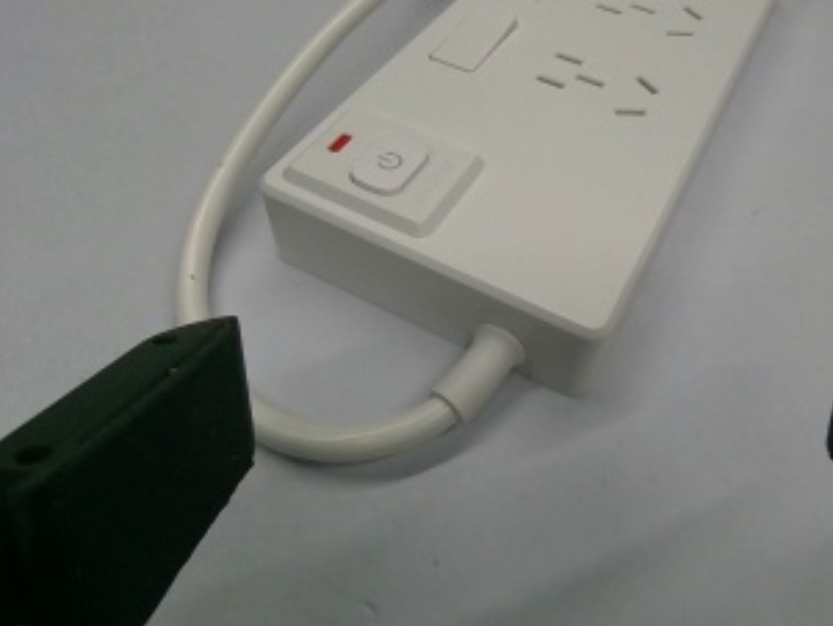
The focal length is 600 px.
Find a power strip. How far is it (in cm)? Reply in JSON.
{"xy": [474, 198], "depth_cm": 13.6}
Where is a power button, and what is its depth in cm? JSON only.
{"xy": [391, 159], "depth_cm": 13.7}
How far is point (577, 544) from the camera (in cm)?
12.0
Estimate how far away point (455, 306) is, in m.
0.131
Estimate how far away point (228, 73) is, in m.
0.192
